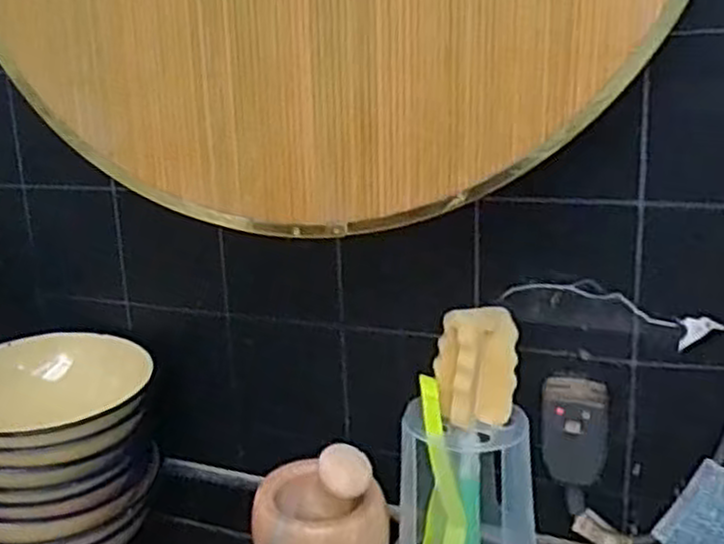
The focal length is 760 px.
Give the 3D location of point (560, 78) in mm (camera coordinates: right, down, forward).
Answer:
(110, -111, 447)

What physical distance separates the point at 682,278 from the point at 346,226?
238 mm

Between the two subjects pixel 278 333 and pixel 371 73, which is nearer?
pixel 371 73

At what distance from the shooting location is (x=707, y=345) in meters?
0.56

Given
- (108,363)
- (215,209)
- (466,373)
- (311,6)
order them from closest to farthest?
(311,6), (215,209), (466,373), (108,363)

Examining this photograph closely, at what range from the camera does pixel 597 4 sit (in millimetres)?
433

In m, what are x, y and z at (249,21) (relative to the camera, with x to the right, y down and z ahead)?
(-0.068, -0.152, 0.446)

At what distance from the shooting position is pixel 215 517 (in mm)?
731

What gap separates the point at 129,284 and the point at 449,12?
0.41 metres

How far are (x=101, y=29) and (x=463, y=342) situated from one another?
1.047ft

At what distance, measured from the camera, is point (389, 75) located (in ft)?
1.48

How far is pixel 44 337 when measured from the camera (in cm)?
68.8

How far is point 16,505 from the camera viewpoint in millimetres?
580

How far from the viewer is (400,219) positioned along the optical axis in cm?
48.6

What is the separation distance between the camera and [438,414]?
56.2 centimetres

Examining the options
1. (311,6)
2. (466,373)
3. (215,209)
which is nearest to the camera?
(311,6)

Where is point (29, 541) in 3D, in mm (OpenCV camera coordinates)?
(-265, 213, 590)

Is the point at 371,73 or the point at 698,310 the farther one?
the point at 698,310

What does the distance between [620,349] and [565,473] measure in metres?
0.10

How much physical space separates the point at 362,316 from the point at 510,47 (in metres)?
0.27

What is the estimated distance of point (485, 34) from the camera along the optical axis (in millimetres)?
441

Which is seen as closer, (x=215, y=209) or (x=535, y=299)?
(x=215, y=209)

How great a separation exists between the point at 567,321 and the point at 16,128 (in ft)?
1.68
